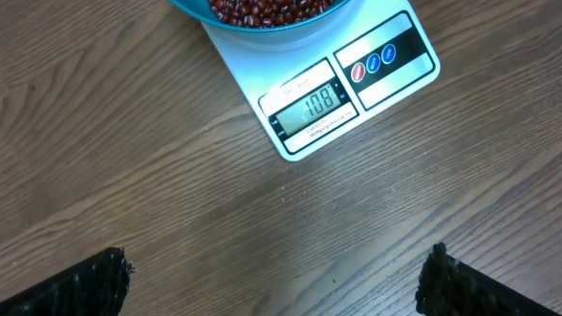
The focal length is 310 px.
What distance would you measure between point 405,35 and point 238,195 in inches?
7.71

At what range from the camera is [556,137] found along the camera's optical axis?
0.265 m

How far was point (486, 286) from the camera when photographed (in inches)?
2.75

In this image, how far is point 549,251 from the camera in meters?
0.268

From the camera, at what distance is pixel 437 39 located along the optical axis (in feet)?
0.877

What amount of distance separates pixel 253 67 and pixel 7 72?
0.243 meters

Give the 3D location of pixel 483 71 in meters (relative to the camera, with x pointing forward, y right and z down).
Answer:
(0.266, 0.175, -0.075)

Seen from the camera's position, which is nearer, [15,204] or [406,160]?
[406,160]

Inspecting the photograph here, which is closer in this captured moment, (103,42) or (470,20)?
(470,20)

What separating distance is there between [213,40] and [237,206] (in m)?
0.146

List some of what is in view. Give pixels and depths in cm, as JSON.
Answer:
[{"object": "brown wood-grain table", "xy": [116, 136], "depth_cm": 28.8}]

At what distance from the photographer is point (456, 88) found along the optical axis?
0.880ft

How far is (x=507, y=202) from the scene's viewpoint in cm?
26.9

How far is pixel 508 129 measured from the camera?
26.7 centimetres

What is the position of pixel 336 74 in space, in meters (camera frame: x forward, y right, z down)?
(0.255, 0.046, -0.068)

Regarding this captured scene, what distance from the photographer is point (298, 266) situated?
28.3 centimetres

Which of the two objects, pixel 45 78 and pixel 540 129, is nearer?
pixel 540 129

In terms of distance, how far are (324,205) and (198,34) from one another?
19.2cm
